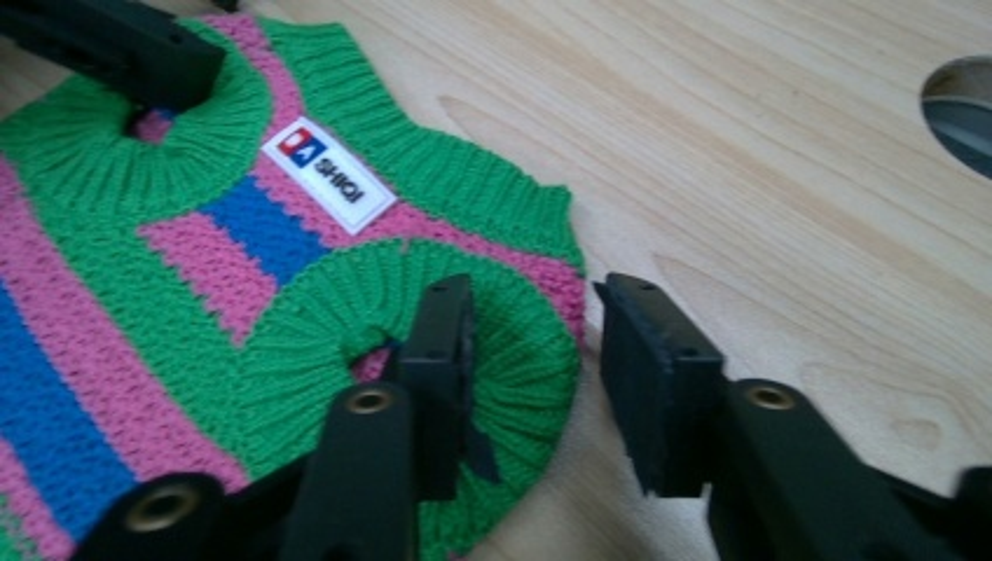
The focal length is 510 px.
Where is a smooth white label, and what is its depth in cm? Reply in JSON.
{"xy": [305, 150], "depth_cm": 13.0}
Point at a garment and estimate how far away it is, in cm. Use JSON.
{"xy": [202, 305], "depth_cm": 11.4}
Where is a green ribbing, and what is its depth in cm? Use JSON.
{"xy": [450, 176], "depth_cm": 12.7}
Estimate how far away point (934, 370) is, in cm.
11.0
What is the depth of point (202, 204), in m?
0.126
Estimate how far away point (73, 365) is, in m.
0.109
